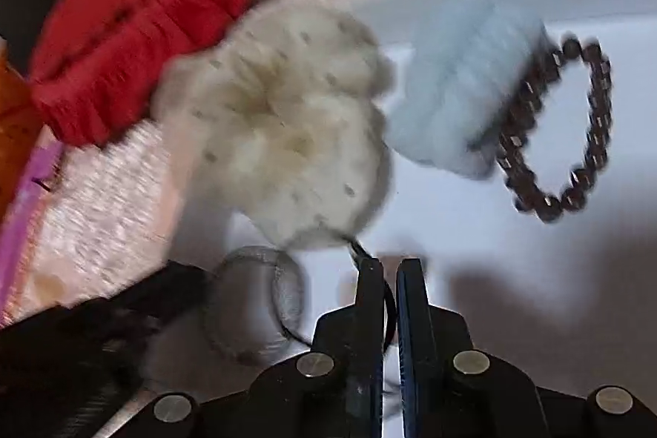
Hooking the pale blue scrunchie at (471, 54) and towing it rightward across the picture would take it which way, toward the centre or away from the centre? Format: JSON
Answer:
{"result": "away from the centre"}
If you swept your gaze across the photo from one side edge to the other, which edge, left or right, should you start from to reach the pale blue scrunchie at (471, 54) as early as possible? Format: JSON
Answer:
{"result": "right"}
